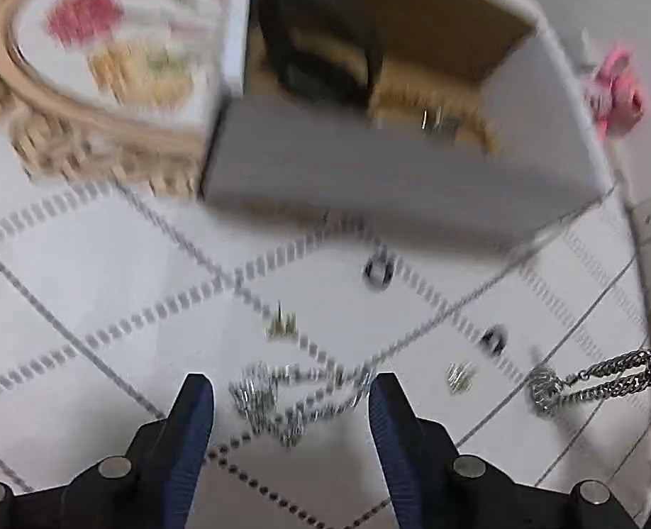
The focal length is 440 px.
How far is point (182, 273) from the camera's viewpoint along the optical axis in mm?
161

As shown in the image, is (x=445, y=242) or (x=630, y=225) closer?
(x=445, y=242)

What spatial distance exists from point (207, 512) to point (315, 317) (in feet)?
0.291

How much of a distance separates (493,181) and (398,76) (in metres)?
0.110

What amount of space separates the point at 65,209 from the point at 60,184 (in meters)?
0.012

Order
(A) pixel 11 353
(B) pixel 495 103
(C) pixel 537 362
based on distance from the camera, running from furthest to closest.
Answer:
(B) pixel 495 103 > (C) pixel 537 362 > (A) pixel 11 353

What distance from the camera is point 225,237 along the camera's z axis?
0.562 ft

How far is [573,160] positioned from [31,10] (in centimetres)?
29.6

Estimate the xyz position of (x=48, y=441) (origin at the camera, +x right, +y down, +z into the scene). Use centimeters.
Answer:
(-9.7, 6.3, 12.2)

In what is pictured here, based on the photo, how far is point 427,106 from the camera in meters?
0.233

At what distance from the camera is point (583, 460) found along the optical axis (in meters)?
0.216

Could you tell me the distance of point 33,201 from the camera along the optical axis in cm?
14.4

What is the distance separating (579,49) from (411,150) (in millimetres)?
934

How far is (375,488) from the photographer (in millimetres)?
164

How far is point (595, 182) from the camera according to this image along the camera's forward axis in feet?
0.588

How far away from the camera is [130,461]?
0.074 metres

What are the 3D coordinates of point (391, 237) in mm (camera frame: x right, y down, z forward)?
(31, -12, 202)

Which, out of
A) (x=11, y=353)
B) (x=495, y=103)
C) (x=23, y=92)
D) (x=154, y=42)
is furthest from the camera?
(x=495, y=103)

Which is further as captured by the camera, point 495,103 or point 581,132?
point 495,103

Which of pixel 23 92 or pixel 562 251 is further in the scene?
pixel 562 251

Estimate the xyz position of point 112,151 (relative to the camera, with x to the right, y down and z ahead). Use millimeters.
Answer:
(-89, -48, 163)

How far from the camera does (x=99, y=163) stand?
0.523 ft

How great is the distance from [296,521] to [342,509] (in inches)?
0.80
